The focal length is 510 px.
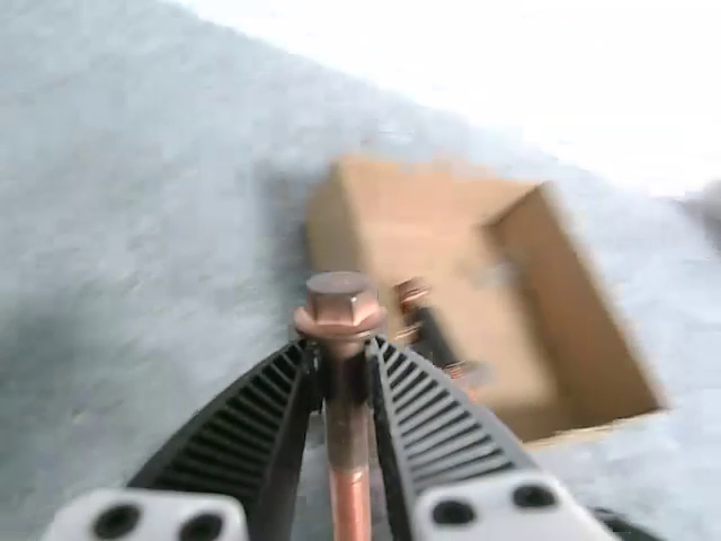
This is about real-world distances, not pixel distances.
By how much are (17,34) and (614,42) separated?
16.38 inches

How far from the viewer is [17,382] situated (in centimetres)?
19.2

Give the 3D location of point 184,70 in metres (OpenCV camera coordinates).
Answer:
(-0.117, -0.132, 0.338)

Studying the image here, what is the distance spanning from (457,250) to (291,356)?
24.1cm

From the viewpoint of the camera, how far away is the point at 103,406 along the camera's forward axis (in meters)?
0.200

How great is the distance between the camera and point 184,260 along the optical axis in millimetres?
253

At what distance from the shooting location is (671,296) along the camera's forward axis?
430 mm

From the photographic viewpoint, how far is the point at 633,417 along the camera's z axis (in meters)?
0.256

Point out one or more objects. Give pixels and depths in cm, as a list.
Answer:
- copper bolt [337,311]: 11.0 cm

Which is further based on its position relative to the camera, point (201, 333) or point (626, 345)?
point (626, 345)

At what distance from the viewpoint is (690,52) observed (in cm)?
40.8

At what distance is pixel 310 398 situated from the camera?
4.40 inches

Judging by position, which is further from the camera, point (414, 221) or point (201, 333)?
point (414, 221)

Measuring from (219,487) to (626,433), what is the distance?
301mm

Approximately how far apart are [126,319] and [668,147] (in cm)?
49.5

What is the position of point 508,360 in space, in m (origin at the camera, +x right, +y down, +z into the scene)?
(0.088, 0.053, 0.304)

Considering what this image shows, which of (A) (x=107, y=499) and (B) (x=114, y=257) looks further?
(B) (x=114, y=257)

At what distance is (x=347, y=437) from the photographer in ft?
0.388
